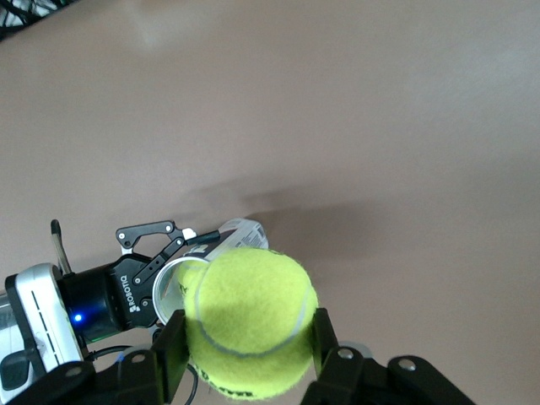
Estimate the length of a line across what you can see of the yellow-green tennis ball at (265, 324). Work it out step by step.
Real span ≈ 5.3 cm
Opposite edges: (186, 319), (310, 328)
Span in the image = sqrt((310 - 186)^2 + (328 - 319)^2) = 124 px
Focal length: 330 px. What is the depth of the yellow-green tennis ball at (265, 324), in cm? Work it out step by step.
Depth = focal length * real span / span in the image = 330 * 5.3 / 124 = 14.1 cm
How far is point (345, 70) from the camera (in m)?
0.42
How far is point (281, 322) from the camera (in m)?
0.13
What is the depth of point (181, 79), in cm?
47.8
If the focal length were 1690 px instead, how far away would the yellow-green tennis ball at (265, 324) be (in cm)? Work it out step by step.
Depth = focal length * real span / span in the image = 1690 * 5.3 / 124 = 72.2 cm
